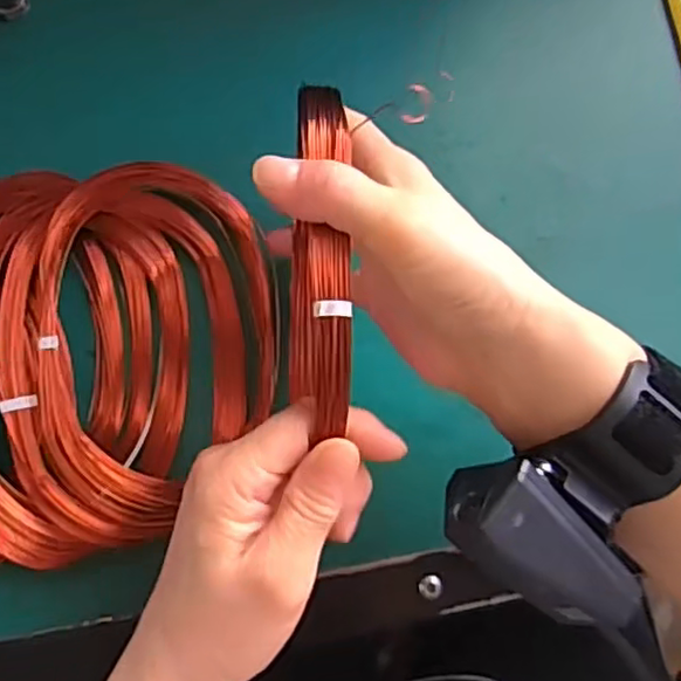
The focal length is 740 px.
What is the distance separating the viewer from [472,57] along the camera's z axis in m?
0.412

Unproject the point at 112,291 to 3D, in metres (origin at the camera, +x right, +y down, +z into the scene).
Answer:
(-0.113, -0.024, 0.359)

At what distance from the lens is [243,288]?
0.362 m

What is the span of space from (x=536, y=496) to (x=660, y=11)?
0.990ft

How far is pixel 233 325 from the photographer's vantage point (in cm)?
36.0

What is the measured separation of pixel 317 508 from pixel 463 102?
0.252 m

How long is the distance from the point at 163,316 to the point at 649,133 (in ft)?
0.886

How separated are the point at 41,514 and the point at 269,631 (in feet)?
0.432

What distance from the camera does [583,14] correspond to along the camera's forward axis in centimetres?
41.5

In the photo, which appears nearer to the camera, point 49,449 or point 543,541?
point 543,541

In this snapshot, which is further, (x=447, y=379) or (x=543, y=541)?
(x=447, y=379)

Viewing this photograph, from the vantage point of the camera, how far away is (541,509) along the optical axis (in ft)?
0.812

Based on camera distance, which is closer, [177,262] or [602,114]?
[177,262]

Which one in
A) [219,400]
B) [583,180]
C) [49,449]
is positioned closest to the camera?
[49,449]

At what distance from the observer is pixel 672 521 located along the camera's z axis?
27.2 cm

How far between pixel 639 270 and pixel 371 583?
0.756ft

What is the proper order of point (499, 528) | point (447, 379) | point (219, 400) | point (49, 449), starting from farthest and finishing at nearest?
point (219, 400)
point (49, 449)
point (447, 379)
point (499, 528)

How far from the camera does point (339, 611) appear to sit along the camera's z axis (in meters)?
0.452

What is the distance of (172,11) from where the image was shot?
0.411 meters

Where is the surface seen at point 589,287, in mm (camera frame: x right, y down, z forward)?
(124, -27, 383)

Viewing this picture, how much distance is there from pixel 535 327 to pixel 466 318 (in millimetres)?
23

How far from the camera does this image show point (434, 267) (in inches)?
9.55

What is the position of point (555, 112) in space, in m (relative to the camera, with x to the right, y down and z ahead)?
(0.114, -0.123, 0.402)
